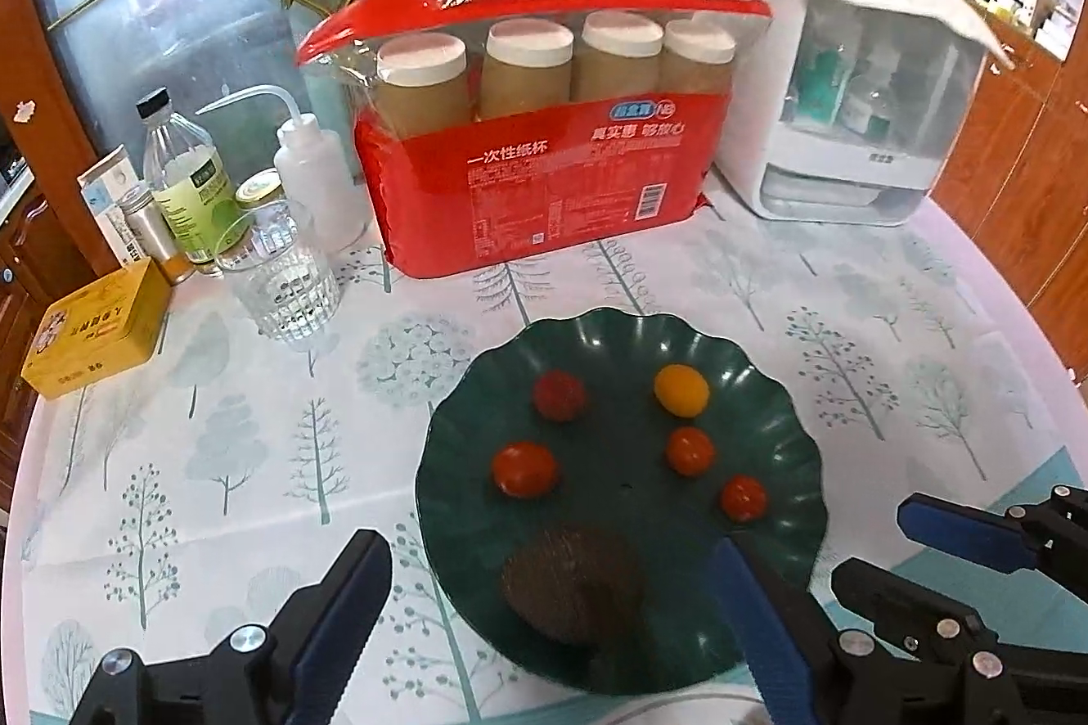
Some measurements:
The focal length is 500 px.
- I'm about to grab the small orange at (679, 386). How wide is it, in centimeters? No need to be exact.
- 4 cm
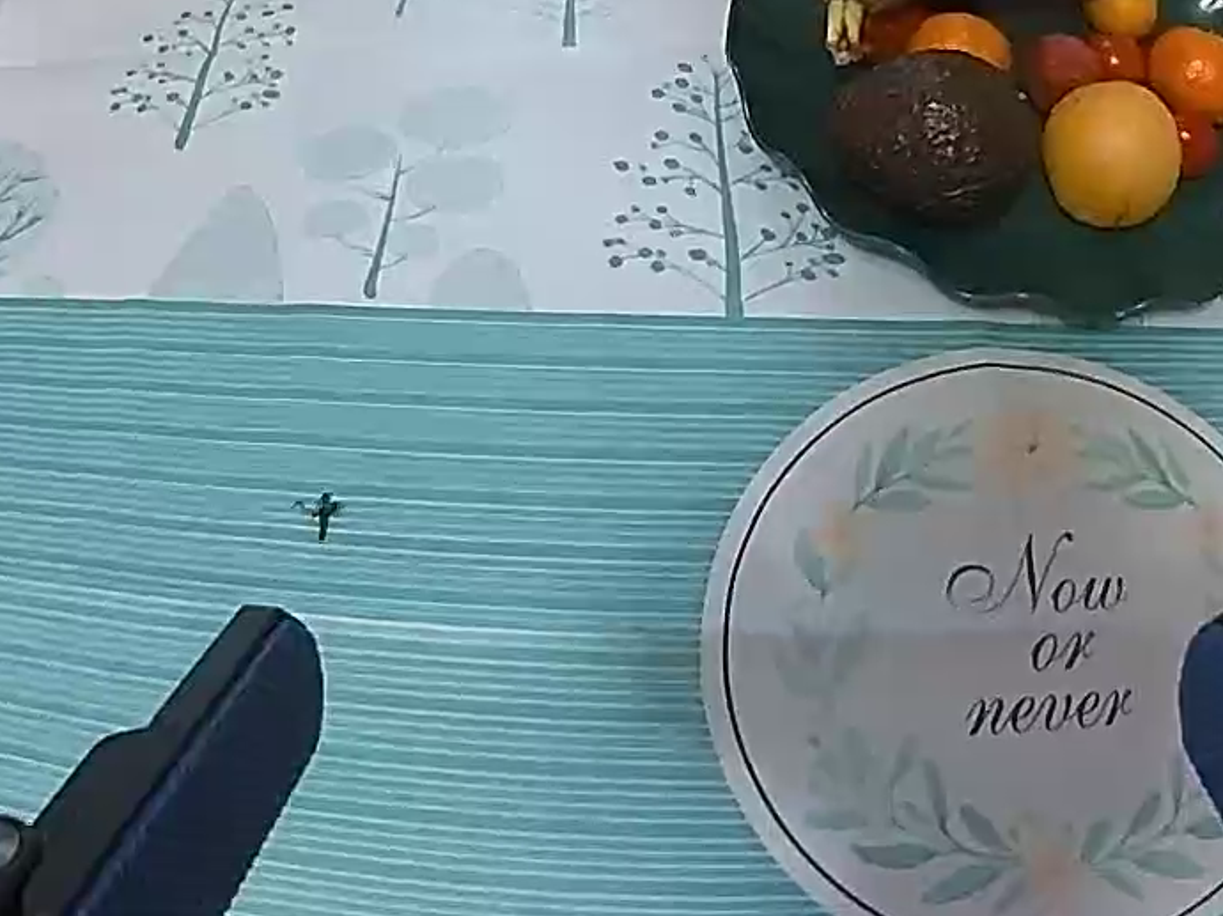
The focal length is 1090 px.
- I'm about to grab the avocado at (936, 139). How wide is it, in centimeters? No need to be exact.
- 7 cm
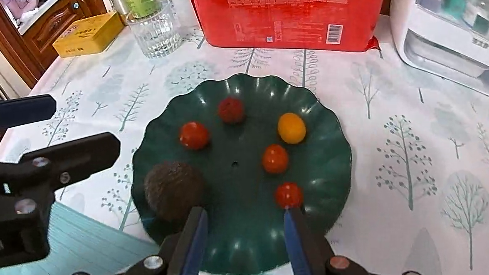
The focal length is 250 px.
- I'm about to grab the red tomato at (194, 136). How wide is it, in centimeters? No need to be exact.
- 4 cm
